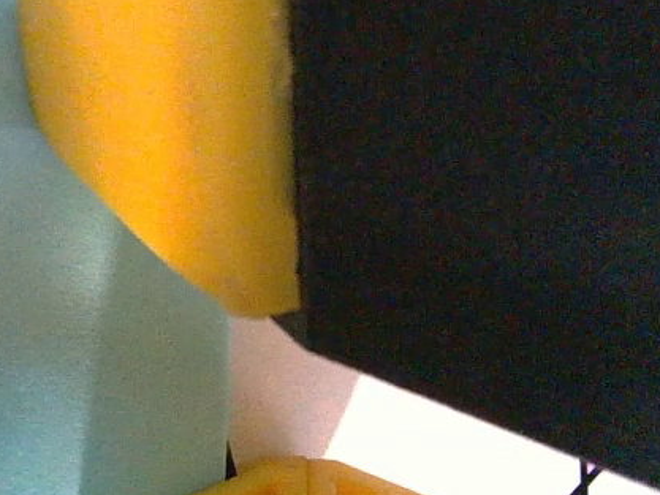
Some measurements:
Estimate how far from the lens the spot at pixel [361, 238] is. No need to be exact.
Around 4 cm.
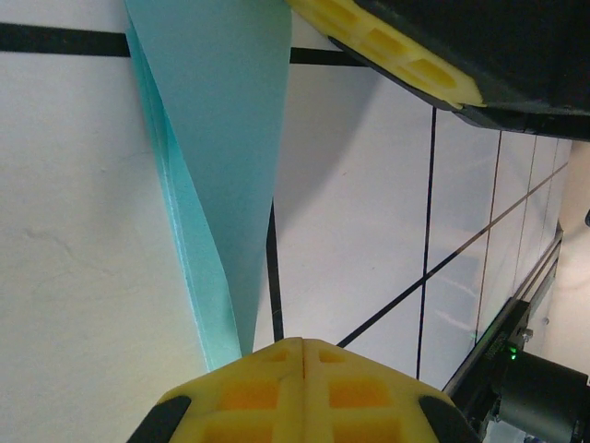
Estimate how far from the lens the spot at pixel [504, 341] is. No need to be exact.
Around 32 cm.
